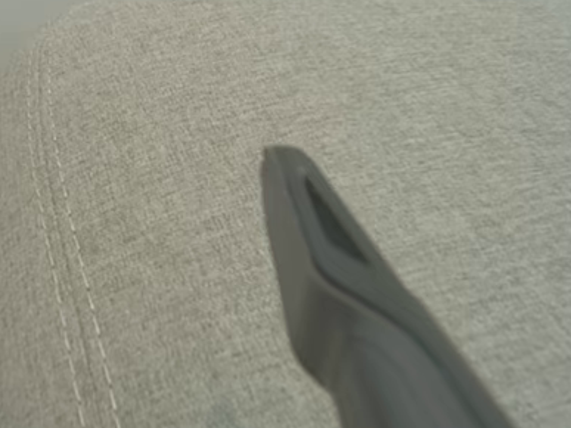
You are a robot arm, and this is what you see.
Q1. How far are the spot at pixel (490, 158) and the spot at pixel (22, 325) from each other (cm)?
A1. ~13.0 cm

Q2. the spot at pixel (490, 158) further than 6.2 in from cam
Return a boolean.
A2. true

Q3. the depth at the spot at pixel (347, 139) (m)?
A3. ~0.206 m

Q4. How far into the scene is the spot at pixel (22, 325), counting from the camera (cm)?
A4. ~18.3 cm

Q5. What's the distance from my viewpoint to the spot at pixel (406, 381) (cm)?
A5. ~7.8 cm

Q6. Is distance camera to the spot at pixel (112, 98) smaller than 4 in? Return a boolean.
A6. false

